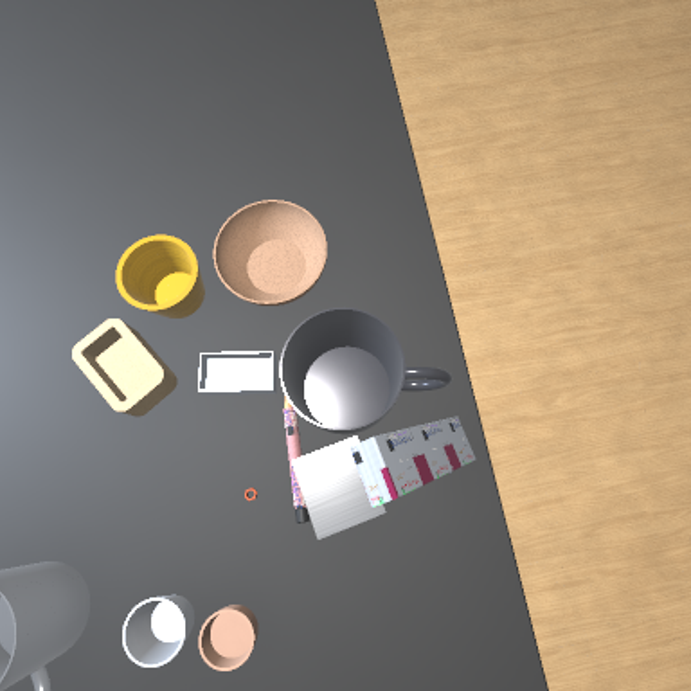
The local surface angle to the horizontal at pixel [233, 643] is 0°.
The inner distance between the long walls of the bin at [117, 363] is 36mm.
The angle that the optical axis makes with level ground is 75°.
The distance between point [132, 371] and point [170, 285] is 91mm.
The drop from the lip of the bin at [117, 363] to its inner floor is 25mm.
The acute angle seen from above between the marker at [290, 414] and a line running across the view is 82°.
